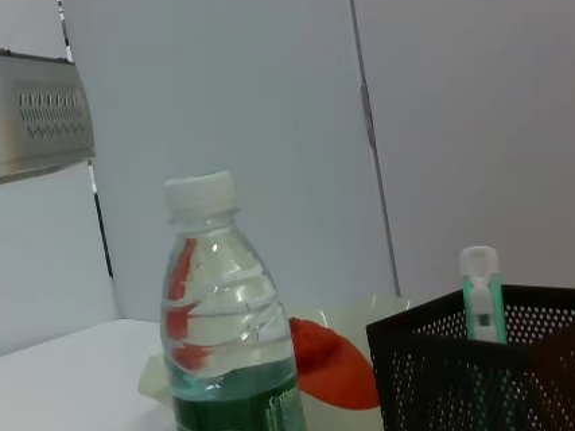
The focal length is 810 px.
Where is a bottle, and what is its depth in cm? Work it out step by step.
Position in the image: (236, 384)
Edges: (164, 360), (292, 339)
Apparent span = √((292 − 164)² + (360 − 339)²) = 130 px
Physical span ≈ 5.8 cm
Depth = focal length × physical span ÷ apparent span = 810 × 5.8 ÷ 130 = 36.1 cm
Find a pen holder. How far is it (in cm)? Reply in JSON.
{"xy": [485, 412], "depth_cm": 28.5}
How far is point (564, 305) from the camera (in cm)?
32.7
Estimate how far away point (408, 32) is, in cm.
57.6
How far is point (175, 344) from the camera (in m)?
0.362
